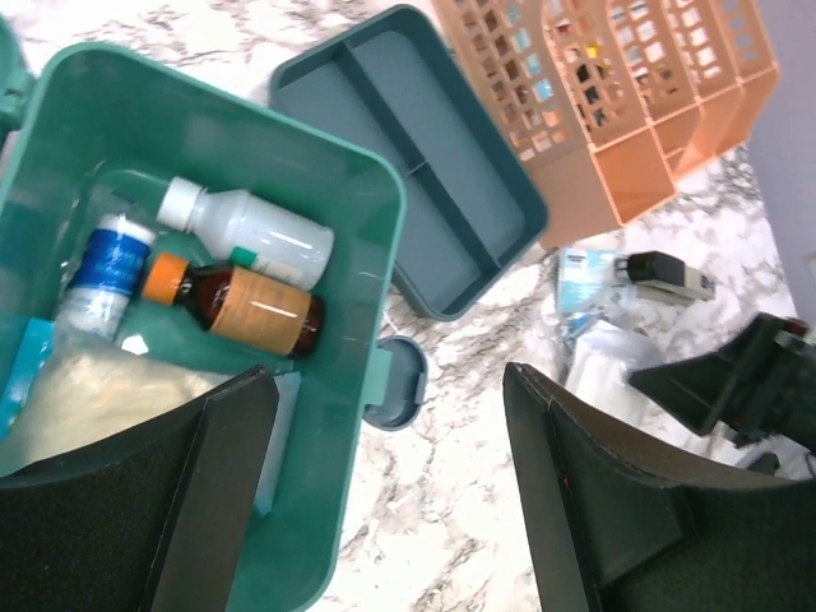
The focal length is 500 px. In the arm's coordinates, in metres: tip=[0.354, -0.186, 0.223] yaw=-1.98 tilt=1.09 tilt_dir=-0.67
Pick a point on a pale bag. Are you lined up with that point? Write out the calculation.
Pale bag: at (102, 402)
Where the gripper would land if lowered straight down: (257, 384)
Gap right in the picture: about -0.083 m
Gap up in the picture: about -0.010 m
Picture right, in the arm's axes = (cos(yaw), sin(yaw)) = (cos(-1.98), sin(-1.98)) = (-0.398, -0.917)
Picture up, in the arm's axes = (-sin(yaw), cos(yaw)) = (0.917, -0.398)
Move = gap right * picture right + gap up * picture up = -0.083 * (-0.398, -0.917) + (-0.010) * (0.917, -0.398) = (0.024, 0.080) m
New position = tip + move = (0.354, -0.186) + (0.024, 0.080) = (0.378, -0.106) m
Length of the move = sqrt(0.024^2 + 0.080^2) = 0.084 m
Lined up (within 0.02 m)? 0.084 >= 0.02, so no
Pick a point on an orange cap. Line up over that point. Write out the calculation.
Orange cap: at (165, 278)
Where the gripper would land if lowered straight down: (257, 384)
Gap right in the picture: about -0.061 m
Gap up in the picture: about 0.057 m
Picture right, in the arm's axes = (cos(yaw), sin(yaw)) = (cos(-1.98), sin(-1.98)) = (-0.398, -0.917)
Picture up, in the arm's axes = (-sin(yaw), cos(yaw)) = (0.917, -0.398)
Move = gap right * picture right + gap up * picture up = -0.061 * (-0.398, -0.917) + 0.057 * (0.917, -0.398) = (0.077, 0.033) m
New position = tip + move = (0.354, -0.186) + (0.077, 0.033) = (0.431, -0.153) m
Length of the move = sqrt(0.077^2 + 0.033^2) = 0.084 m
Lined up before moving (within 0.02 m)? 0.084 >= 0.02, so no
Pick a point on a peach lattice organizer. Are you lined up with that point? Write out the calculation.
Peach lattice organizer: at (612, 89)
Where the gripper would land if lowered straight down: (257, 384)
Gap right in the picture: about 0.282 m
Gap up in the picture: about 0.257 m
Picture right, in the arm's axes = (cos(yaw), sin(yaw)) = (cos(-1.98), sin(-1.98)) = (-0.398, -0.917)
Picture up, in the arm's axes = (-sin(yaw), cos(yaw)) = (0.917, -0.398)
Move = gap right * picture right + gap up * picture up = 0.282 * (-0.398, -0.917) + 0.257 * (0.917, -0.398) = (0.123, -0.361) m
New position = tip + move = (0.354, -0.186) + (0.123, -0.361) = (0.477, -0.547) m
Length of the move = sqrt(0.123^2 + (-0.361)^2) = 0.381 m
Lined up (within 0.02 m)? 0.381 >= 0.02, so no
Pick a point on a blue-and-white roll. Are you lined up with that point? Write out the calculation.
Blue-and-white roll: at (107, 267)
Where the gripper would land if lowered straight down: (257, 384)
Gap right in the picture: about -0.089 m
Gap up in the picture: about 0.062 m
Picture right, in the arm's axes = (cos(yaw), sin(yaw)) = (cos(-1.98), sin(-1.98)) = (-0.398, -0.917)
Picture up, in the arm's axes = (-sin(yaw), cos(yaw)) = (0.917, -0.398)
Move = gap right * picture right + gap up * picture up = -0.089 * (-0.398, -0.917) + 0.062 * (0.917, -0.398) = (0.092, 0.057) m
New position = tip + move = (0.354, -0.186) + (0.092, 0.057) = (0.446, -0.129) m
Length of the move = sqrt(0.092^2 + 0.057^2) = 0.108 m
Lined up (within 0.02 m)? 0.108 >= 0.02, so no
